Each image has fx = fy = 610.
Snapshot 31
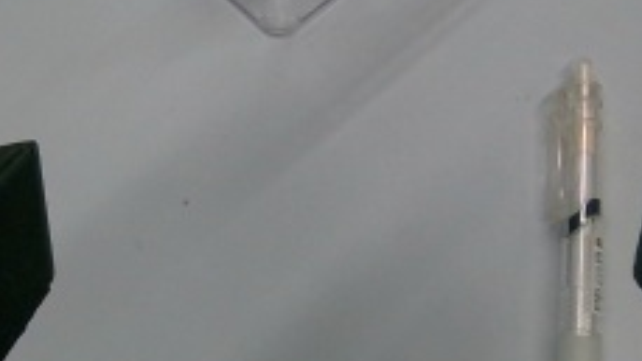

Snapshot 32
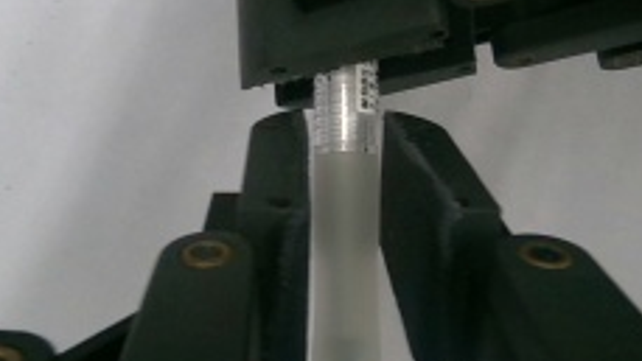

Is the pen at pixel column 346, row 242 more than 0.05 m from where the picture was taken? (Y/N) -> Y
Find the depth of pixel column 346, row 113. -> 0.098 m
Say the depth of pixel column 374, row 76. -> 0.099 m
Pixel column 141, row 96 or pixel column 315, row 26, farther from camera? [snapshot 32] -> Pixel column 141, row 96
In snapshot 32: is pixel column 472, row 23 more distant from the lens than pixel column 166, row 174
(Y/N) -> N
